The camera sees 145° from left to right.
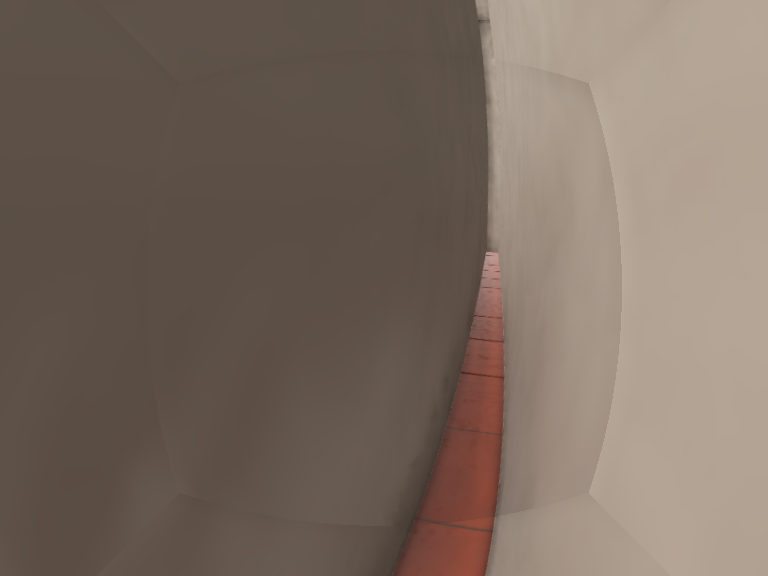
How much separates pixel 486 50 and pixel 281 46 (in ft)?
18.428

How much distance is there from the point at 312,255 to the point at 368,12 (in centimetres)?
18.6

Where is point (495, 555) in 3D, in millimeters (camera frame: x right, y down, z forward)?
(228, 546, 417)

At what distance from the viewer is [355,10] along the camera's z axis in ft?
0.454

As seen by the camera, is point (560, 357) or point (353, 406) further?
point (560, 357)

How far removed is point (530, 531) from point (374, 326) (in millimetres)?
372

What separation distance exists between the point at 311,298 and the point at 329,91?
4.22 inches

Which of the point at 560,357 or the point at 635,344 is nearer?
the point at 635,344

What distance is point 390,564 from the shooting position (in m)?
0.406

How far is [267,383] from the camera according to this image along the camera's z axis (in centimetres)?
11.4

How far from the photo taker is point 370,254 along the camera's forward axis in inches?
8.08

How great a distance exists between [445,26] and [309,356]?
671mm

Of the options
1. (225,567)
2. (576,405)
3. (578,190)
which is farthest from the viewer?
(578,190)

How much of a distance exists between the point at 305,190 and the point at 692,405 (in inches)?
8.61

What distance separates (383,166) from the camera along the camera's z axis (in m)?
0.213

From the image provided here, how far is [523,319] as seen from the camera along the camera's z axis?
0.858 m

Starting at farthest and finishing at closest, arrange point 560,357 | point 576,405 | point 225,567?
point 560,357
point 576,405
point 225,567

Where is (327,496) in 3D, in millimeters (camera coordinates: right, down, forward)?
(-38, 140, 167)

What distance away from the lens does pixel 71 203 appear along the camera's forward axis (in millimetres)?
39

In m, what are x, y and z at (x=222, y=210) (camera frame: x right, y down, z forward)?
(-0.052, -0.025, 0.086)

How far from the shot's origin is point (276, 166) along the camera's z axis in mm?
107

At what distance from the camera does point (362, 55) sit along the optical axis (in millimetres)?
158

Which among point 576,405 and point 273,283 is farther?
point 576,405
